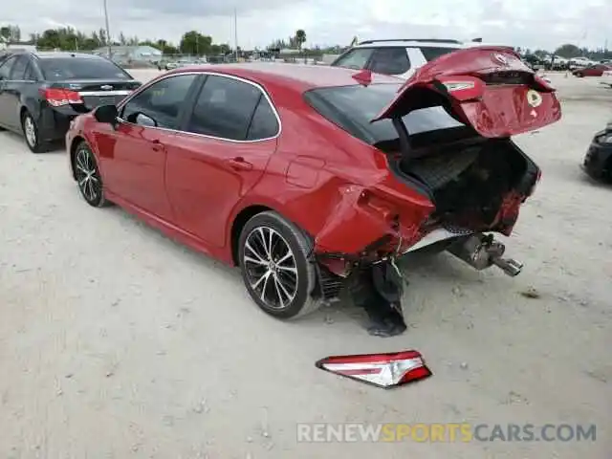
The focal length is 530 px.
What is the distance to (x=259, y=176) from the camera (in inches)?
134

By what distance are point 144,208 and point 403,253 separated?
2560 millimetres

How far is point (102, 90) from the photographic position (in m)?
8.26

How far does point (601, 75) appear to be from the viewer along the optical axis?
44500 mm

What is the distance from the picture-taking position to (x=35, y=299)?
12.4ft

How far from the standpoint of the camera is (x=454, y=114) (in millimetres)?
2996

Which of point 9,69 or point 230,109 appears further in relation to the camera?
point 9,69

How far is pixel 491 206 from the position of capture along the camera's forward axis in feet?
12.2

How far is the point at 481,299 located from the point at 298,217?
1.63 m

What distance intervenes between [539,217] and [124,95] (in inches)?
250

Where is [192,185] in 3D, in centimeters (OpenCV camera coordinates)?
(-85, -32, 397)

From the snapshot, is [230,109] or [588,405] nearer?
[588,405]

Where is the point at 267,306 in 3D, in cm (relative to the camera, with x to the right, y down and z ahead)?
(-26, 52, 362)

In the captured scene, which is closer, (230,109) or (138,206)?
(230,109)

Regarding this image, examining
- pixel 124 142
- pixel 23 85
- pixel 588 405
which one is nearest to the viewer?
pixel 588 405

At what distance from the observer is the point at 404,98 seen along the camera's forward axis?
2.97 meters

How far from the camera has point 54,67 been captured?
8562 mm

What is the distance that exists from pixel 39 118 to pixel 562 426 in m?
8.11

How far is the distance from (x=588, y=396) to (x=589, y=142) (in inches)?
351

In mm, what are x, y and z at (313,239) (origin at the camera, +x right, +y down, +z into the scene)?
(43, 61, 3215)

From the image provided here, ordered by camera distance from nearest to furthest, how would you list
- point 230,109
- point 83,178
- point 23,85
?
point 230,109 → point 83,178 → point 23,85

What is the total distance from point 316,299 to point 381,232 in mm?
728

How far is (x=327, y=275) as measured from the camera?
330cm
